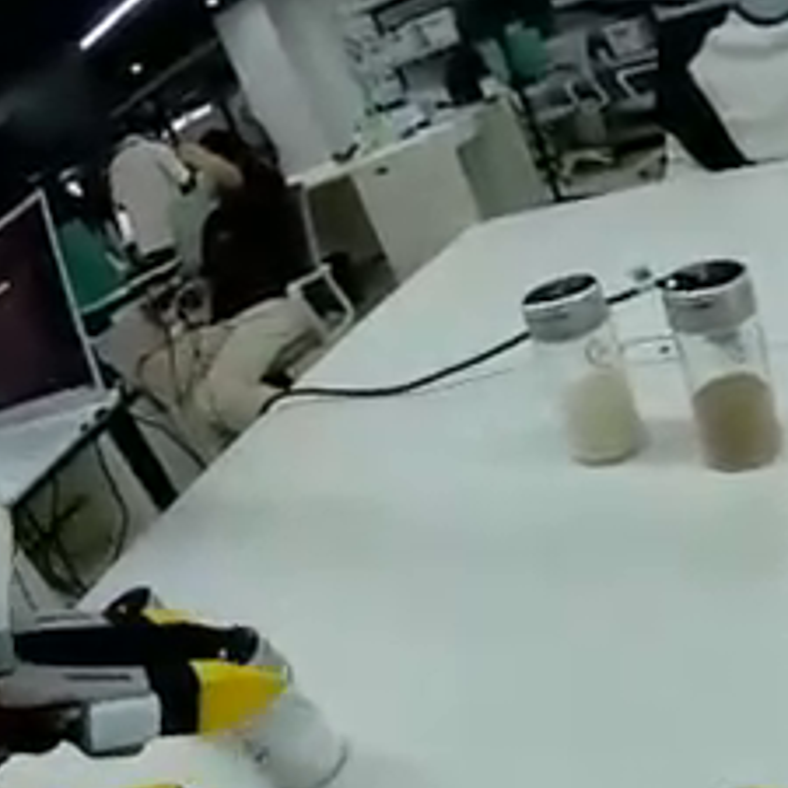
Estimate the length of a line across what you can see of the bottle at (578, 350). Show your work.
Real size ≈ 12.7 cm
Opposite edges: (556, 282), (614, 459)
Size in the image = √((614 − 556)² + (459 − 282)²) = 186 px
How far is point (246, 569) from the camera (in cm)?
57.9
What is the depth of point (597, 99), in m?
4.365
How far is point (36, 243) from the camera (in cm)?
69.8
